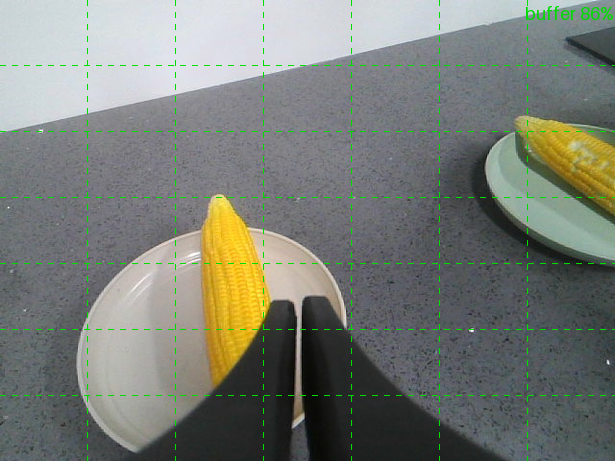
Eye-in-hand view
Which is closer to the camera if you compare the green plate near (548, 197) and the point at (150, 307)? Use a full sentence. The nearer to the camera, of the green plate near (548, 197) and the point at (150, 307), is the point at (150, 307).
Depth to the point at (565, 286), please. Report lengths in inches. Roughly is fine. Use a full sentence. Seen from the camera, the point at (565, 286) lies at a depth of 16 inches.
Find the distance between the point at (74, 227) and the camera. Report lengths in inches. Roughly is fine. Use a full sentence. From where the picture was taken, the point at (74, 227) is about 19 inches away.
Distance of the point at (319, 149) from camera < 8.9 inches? No.
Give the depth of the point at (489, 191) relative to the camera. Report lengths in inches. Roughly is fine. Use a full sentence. The photo places the point at (489, 191) at a depth of 19 inches.
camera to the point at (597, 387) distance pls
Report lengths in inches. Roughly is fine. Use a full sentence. Measured from the camera, the point at (597, 387) is 13 inches away.
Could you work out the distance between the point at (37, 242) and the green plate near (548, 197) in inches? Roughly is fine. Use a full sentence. The distance separating the point at (37, 242) and the green plate near (548, 197) is roughly 20 inches.
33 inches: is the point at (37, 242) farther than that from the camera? No.
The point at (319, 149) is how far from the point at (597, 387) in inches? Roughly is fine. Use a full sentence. distance from the point at (597, 387) to the point at (319, 149) is roughly 14 inches
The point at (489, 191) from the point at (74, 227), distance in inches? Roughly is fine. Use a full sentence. The 3D distance between the point at (489, 191) and the point at (74, 227) comes to 17 inches.
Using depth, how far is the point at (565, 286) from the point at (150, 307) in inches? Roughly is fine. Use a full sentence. The estimated distance from the point at (150, 307) to the point at (565, 286) is 14 inches.
